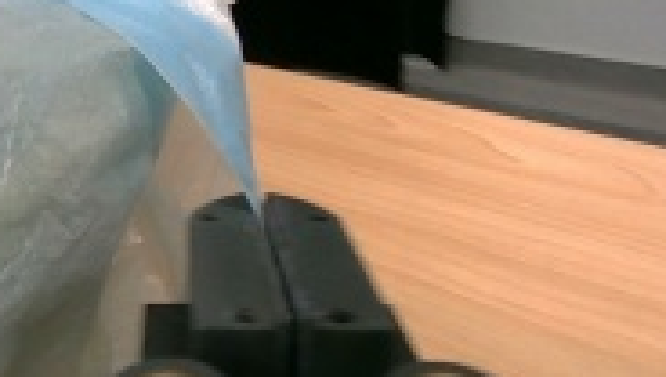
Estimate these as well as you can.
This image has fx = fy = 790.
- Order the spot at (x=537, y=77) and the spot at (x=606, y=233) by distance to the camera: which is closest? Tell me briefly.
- The spot at (x=606, y=233) is closer to the camera.
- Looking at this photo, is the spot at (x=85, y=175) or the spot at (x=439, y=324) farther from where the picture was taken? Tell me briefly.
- the spot at (x=439, y=324)
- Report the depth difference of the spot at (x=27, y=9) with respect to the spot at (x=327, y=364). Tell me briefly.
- 50 millimeters more distance.
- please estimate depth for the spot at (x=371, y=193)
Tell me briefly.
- 446 millimeters or so.
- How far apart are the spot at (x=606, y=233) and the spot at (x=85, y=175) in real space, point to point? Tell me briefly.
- Somewhere around 319 millimeters.
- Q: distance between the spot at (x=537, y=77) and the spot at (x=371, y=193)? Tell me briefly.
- It's about 1588 millimeters.
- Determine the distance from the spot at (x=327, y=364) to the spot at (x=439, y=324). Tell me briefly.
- It comes to 280 millimeters.
